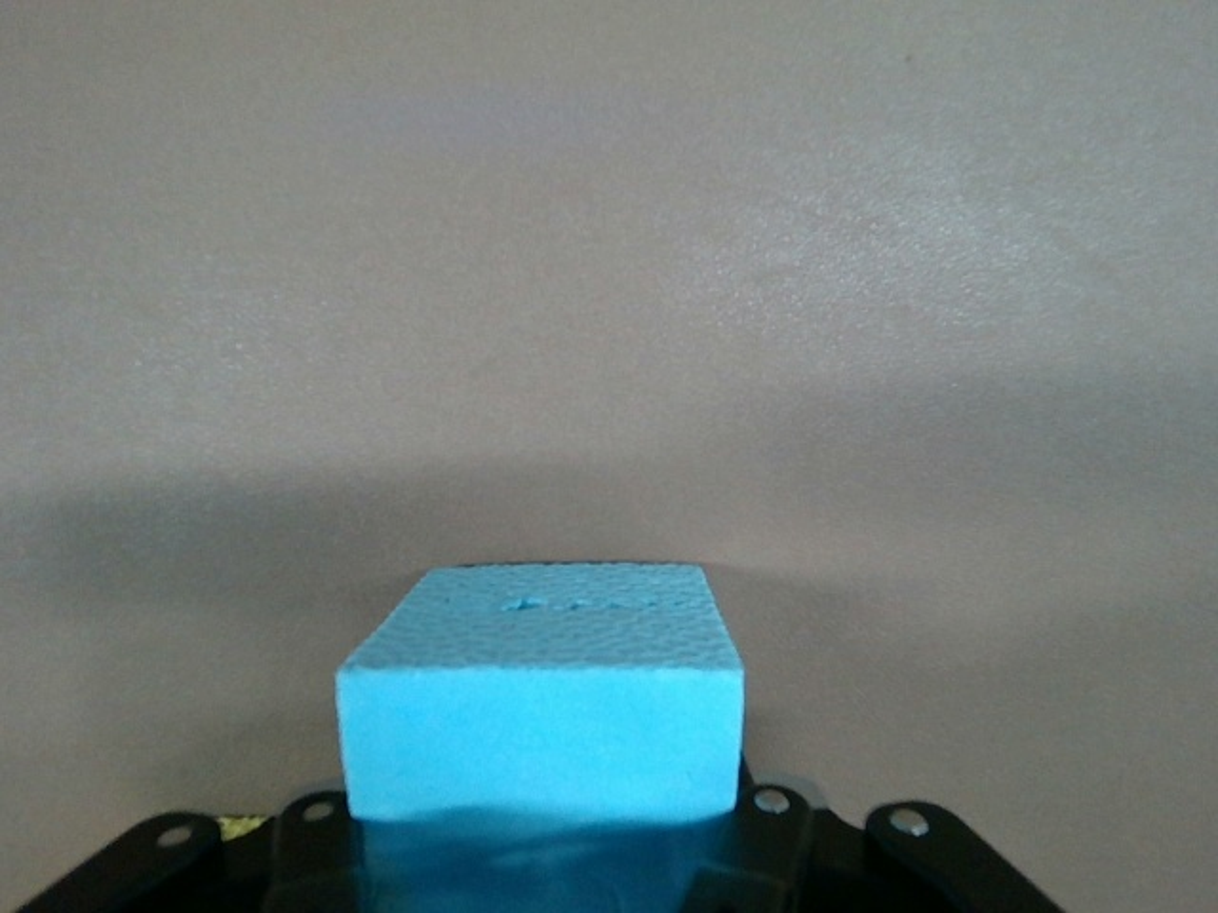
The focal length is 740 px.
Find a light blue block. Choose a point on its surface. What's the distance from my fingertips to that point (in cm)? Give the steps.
Where the fingertips would meet: pixel (565, 727), depth ≈ 16.4 cm
Light blue block: pixel (573, 693), depth ≈ 10.3 cm
Ahead = object depth − fingertip depth = 10.3 − 16.4 = -6.1 cm
Right of the fingertips ≈ 0.5 cm
Down from the fingertips ≈ -2.7 cm
Total distance = √(ahead² + right² + down²) = √((-6.1)² + 0.5² + (-2.7)²) = 6.7 cm
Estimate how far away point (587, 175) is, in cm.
15.7
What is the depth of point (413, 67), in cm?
15.5
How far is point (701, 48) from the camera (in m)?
0.15
